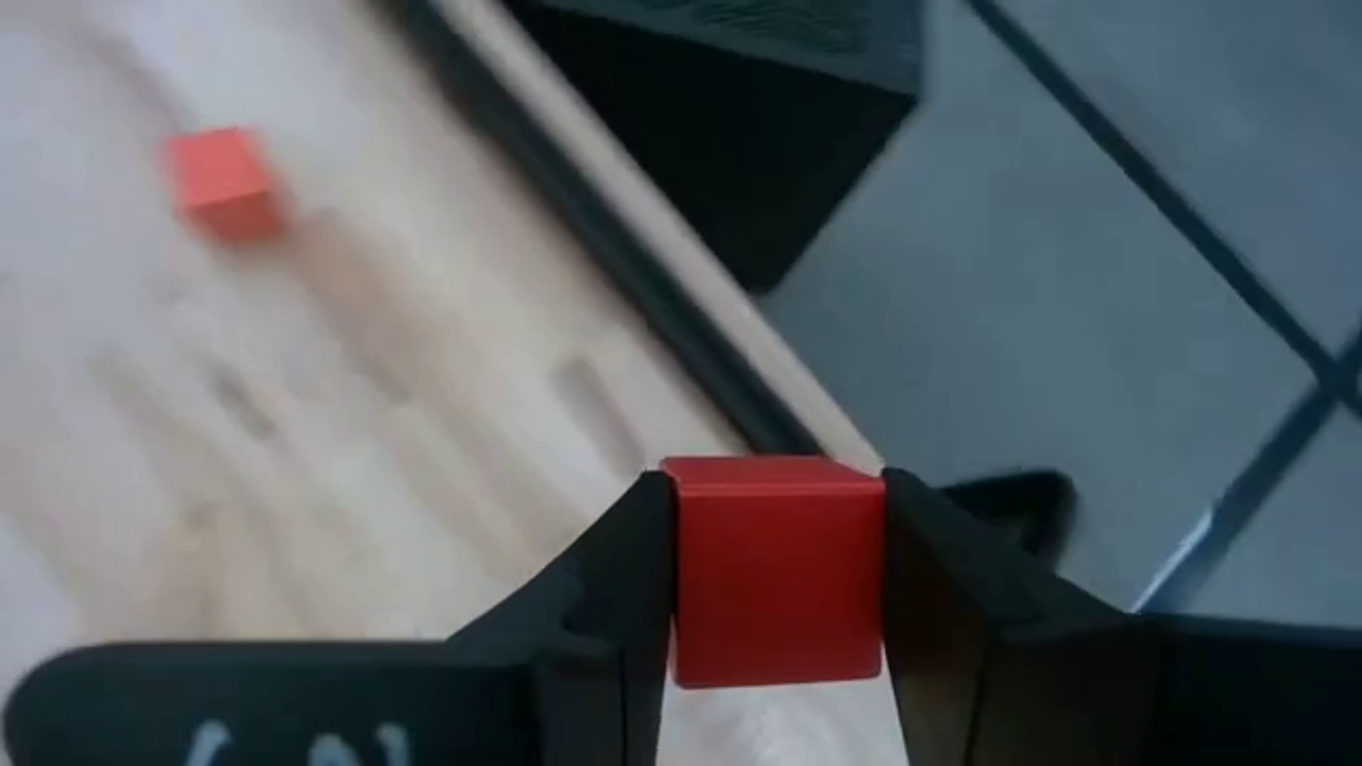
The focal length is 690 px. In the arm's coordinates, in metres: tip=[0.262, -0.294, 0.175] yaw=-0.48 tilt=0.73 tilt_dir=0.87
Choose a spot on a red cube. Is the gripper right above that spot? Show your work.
Red cube: at (777, 569)
Where the gripper would land: (757, 504)
Gap right in the image ≈ -0.001 m
Gap up in the image ≈ -0.011 m
Image right, in the arm's axes = (cos(yaw), sin(yaw)) = (cos(-0.48), sin(-0.48)) = (0.887, -0.462)
Image up, in the arm's axes = (-sin(yaw), cos(yaw)) = (0.462, 0.887)
Move = gap right × image right + gap up × image up = -0.001 × (0.887, -0.462) + (-0.011) × (0.462, 0.887) = (-0.006, -0.009) m
Target = tip + move = (0.262, -0.294) + (-0.006, -0.009) = (0.256, -0.303) m
Length of the move = √((-0.006)² + (-0.009)²) = 0.011 m
Lined up (within 0.02 m)? 0.011 < 0.02, so yes
